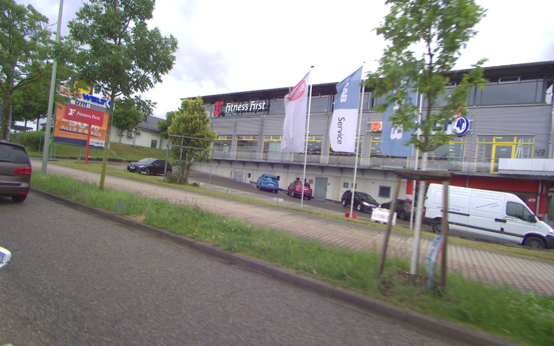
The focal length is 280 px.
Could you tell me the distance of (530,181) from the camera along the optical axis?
67.1ft

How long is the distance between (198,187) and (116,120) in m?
33.3

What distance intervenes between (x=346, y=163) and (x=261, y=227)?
20.5 metres

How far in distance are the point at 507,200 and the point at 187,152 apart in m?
18.2

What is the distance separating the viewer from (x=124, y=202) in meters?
8.15

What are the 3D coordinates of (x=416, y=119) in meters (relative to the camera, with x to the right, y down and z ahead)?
(2.09, -0.89, 4.31)

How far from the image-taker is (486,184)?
21.8m

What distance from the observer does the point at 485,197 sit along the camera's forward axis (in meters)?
13.4

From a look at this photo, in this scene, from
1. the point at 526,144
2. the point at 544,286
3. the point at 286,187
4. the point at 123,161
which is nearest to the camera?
the point at 544,286

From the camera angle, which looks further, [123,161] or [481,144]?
[123,161]

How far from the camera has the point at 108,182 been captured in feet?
51.3

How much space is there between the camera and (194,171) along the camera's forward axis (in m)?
37.0

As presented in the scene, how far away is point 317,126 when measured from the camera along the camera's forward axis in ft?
97.4

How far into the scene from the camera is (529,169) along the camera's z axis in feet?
61.9

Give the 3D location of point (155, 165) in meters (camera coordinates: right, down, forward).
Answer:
(-10.46, -1.21, 24.25)

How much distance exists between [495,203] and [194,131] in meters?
17.3

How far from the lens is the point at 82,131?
29.7 meters

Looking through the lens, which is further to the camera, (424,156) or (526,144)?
(526,144)

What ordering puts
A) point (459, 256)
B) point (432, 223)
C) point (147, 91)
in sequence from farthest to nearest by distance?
1. point (432, 223)
2. point (147, 91)
3. point (459, 256)

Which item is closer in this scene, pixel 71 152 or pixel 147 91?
pixel 147 91

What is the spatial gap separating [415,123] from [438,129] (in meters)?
0.51

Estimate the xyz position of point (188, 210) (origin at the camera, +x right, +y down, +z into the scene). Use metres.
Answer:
(-2.37, 0.76, 7.51)

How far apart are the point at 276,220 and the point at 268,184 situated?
56.9ft
